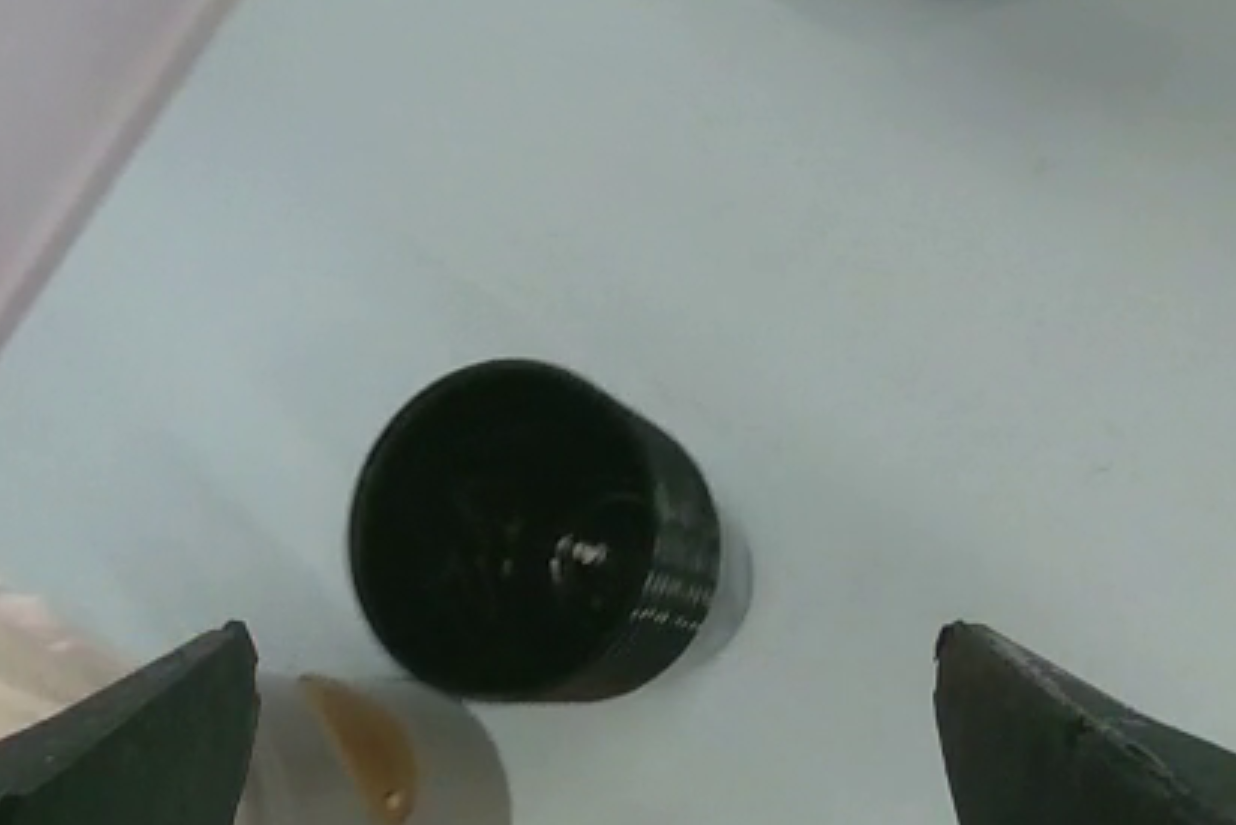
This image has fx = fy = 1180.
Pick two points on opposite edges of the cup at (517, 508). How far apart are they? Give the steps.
Physical span ≈ 9.7 cm
Opposite edges: (452, 377), (611, 694)
Apparent span = √((611 − 452)² + (694 − 377)²) = 355 px
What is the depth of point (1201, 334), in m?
0.379
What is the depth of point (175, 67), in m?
0.567
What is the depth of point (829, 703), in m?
0.404
